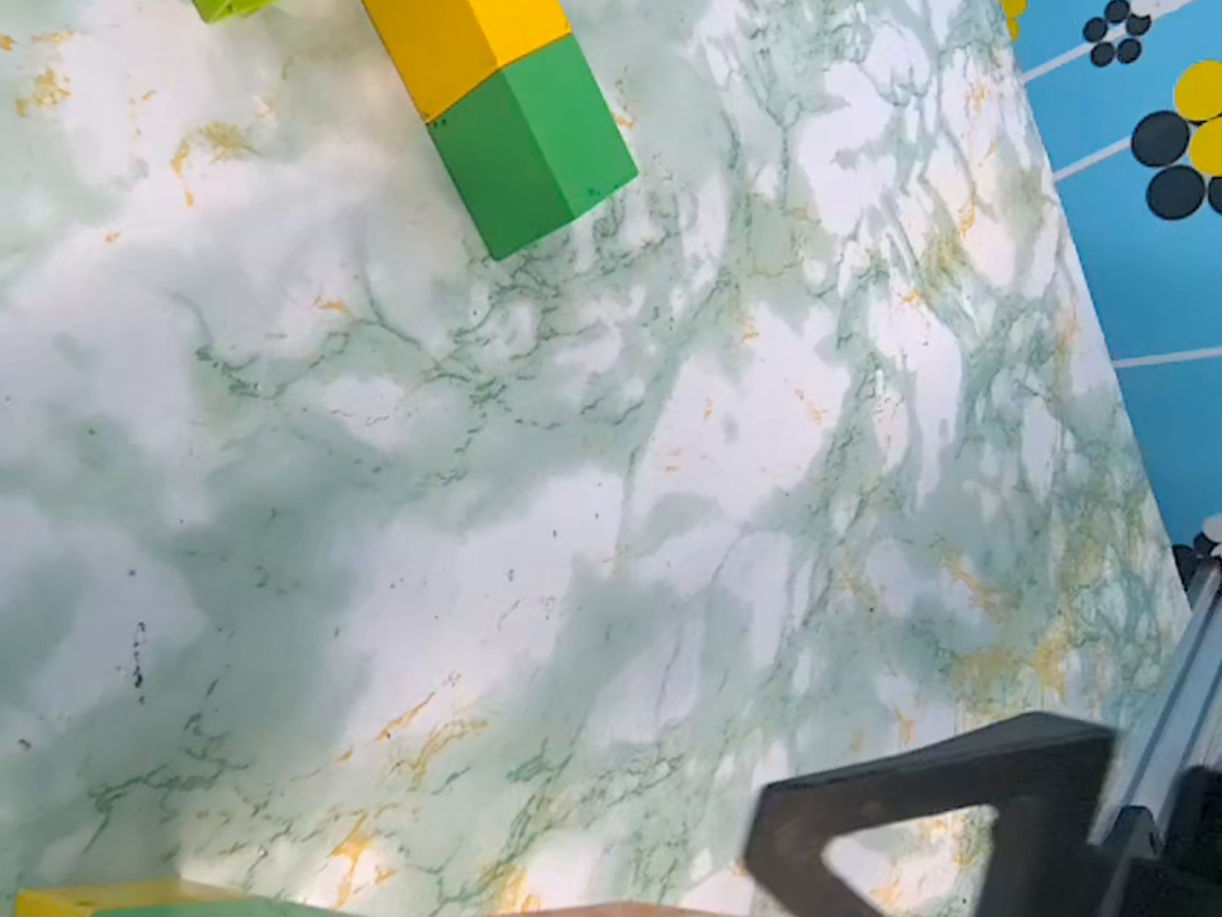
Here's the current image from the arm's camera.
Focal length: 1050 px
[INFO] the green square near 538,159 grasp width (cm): 4.3
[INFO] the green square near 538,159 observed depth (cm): 26.1
